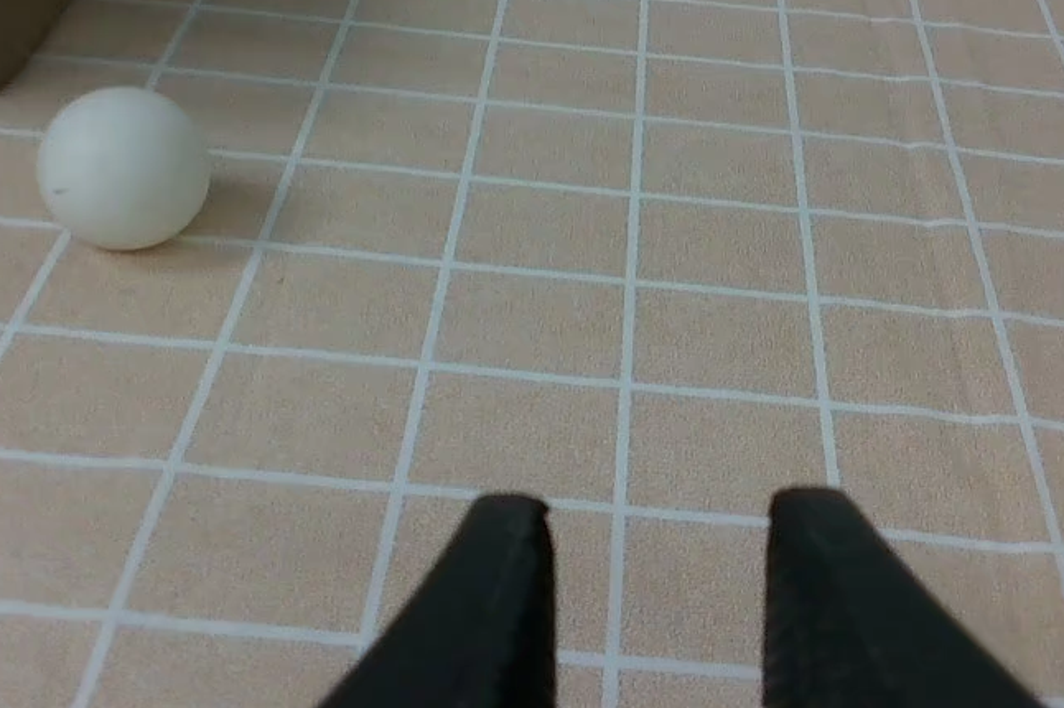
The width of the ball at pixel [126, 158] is 40 millimeters.
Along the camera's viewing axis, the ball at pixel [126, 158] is 361 millimeters out.
